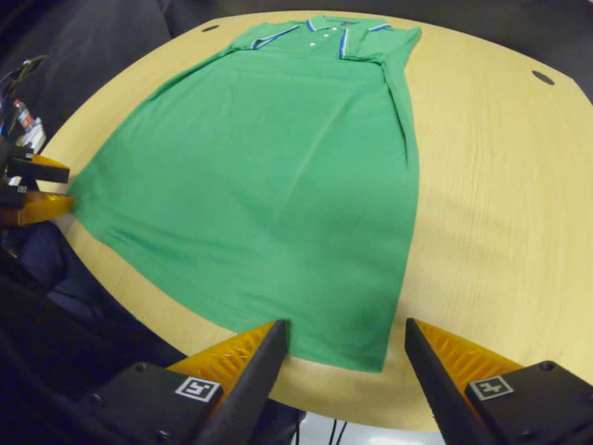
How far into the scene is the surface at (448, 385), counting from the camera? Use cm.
I'd say 6.4 cm.
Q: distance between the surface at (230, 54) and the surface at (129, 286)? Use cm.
41.6 cm
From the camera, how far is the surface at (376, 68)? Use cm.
27.2 cm from the camera.
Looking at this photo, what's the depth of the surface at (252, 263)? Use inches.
Estimated at 6.9 in.
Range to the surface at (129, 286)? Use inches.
7.4 in from the camera.
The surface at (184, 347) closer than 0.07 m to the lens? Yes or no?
no
